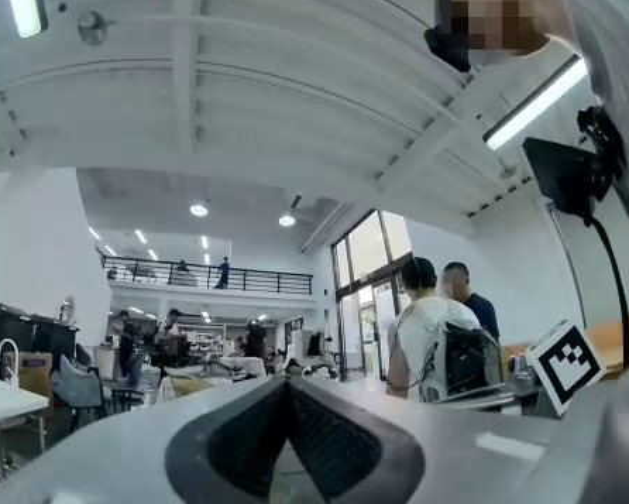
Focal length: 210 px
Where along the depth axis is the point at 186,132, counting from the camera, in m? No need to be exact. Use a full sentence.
The distance from the camera to the point at 186,132 is 1.31 meters.
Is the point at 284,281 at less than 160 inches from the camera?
no
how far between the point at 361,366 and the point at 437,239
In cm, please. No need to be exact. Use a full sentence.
The 3D distance between the point at 361,366 and the point at 437,239 comes to 375 centimeters.
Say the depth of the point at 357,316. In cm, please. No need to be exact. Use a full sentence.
The point at 357,316 sits 588 centimeters from the camera.
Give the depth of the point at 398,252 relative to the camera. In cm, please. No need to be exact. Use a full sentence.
From the lens, the point at 398,252 is about 499 centimeters away.
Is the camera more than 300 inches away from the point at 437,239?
no
